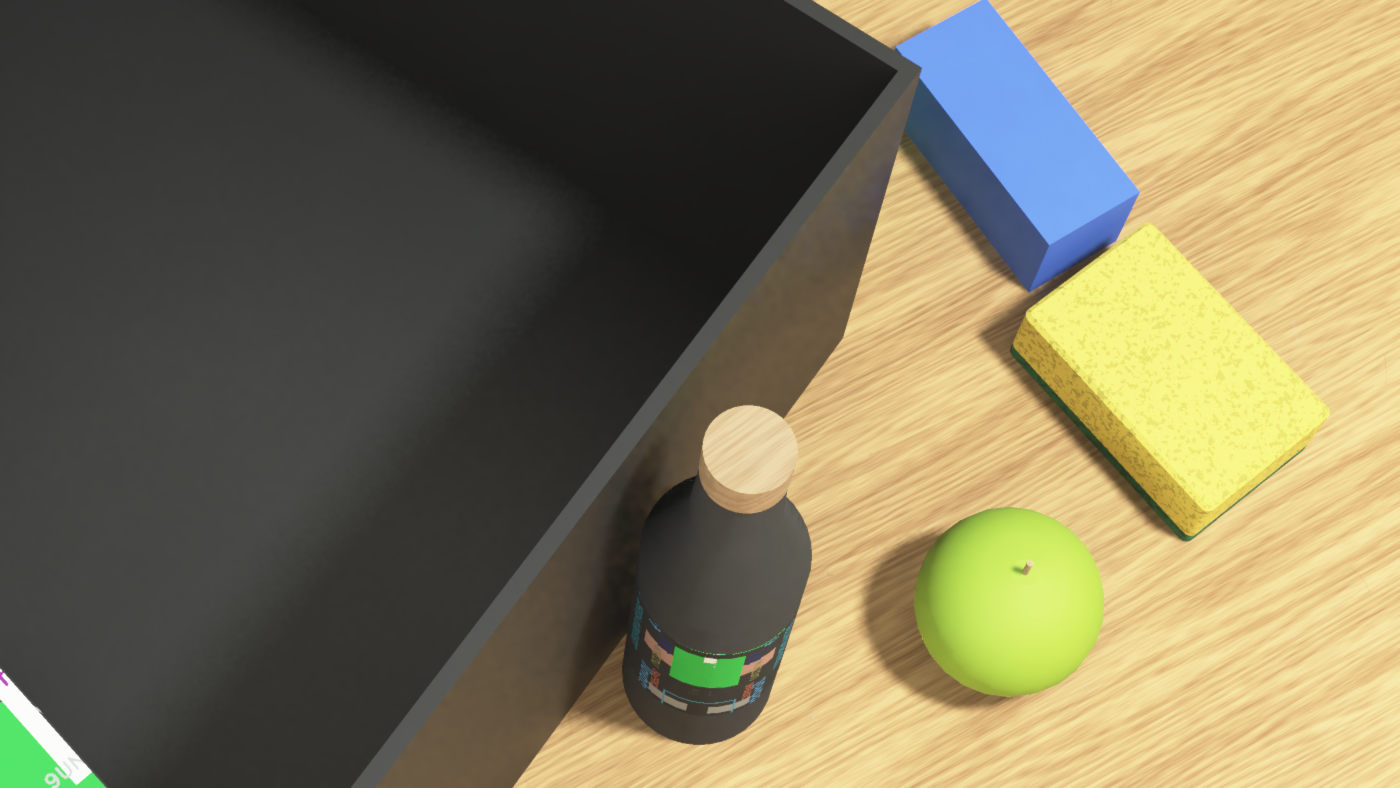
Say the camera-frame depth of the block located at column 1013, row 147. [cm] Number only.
106.8

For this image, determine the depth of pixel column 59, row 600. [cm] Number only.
100.4

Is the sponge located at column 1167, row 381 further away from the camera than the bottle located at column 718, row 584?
yes

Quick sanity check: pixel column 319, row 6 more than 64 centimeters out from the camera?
yes

